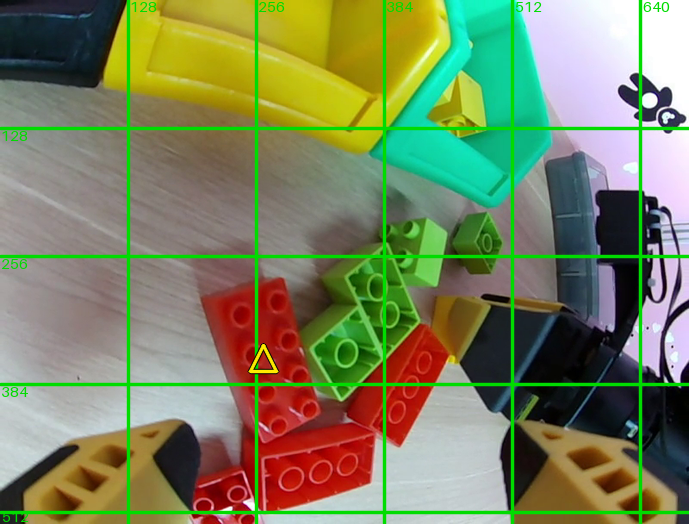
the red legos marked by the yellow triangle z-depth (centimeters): 13.1
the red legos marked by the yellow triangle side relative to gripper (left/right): left
